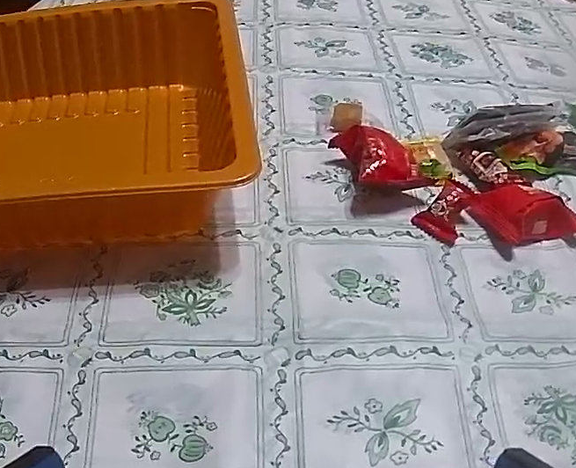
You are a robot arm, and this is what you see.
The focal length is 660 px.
<question>How far back from the lens is pixel (501,437)? [centimetres] Round it.</question>
<answer>30 cm</answer>
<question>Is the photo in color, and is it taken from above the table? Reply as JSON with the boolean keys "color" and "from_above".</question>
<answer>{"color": true, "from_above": true}</answer>
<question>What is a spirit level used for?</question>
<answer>It is used to check whether a surface is perfectly horizontal or vertical.</answer>
<question>Which is the far one, pixel (84,214) or the empty orange plastic tray at (33,89)?</question>
<answer>the empty orange plastic tray at (33,89)</answer>
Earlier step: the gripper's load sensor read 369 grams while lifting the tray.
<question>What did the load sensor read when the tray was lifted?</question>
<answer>369 grams</answer>
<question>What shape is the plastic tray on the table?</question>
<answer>It looks rectangular with rounded corners.</answer>
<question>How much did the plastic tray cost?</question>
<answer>Can't tell from the photo.</answer>
